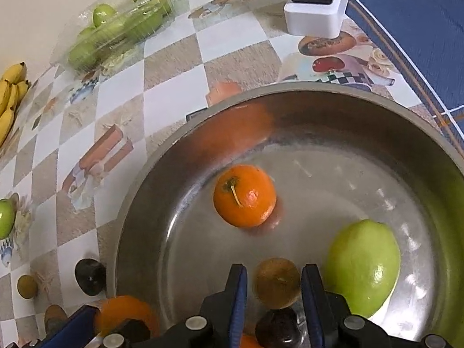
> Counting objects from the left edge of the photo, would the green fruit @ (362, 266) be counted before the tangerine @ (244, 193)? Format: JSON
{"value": "no"}
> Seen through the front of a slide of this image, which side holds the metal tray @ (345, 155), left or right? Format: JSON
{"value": "right"}
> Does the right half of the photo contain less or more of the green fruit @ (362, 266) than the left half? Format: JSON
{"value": "more"}
